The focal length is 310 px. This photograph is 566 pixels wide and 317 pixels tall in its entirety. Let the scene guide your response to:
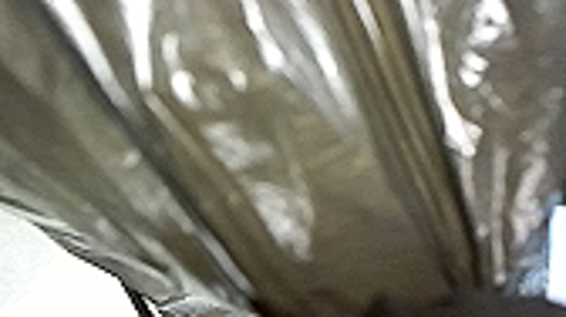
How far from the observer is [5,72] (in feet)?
0.29
